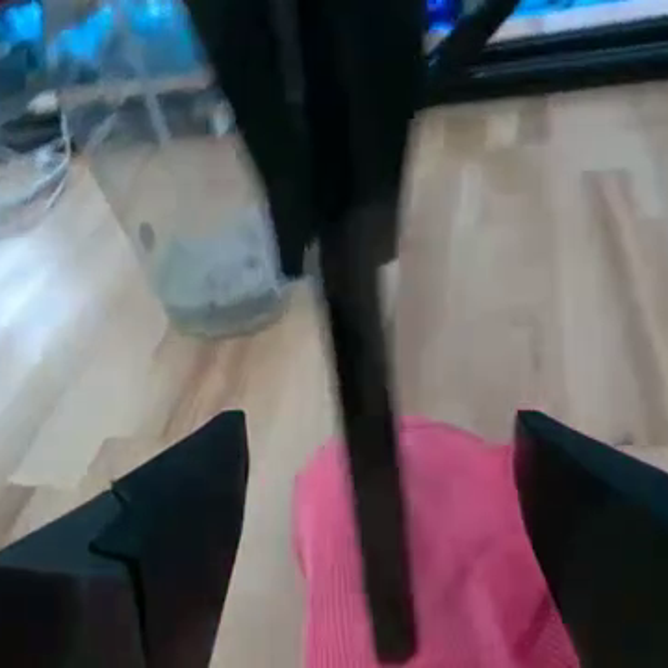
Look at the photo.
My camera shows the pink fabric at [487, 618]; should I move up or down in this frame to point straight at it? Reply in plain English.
Should be down.
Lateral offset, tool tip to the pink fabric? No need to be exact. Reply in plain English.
Probably 3 centimeters right.
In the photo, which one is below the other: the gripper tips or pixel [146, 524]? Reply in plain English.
Pixel [146, 524] appears below the gripper tips in the photo.
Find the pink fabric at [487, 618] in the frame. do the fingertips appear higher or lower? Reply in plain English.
In the frame, the fingertips appear higher than the pink fabric at [487, 618].
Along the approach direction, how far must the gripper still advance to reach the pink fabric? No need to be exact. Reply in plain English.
Something like 3 centimeters.
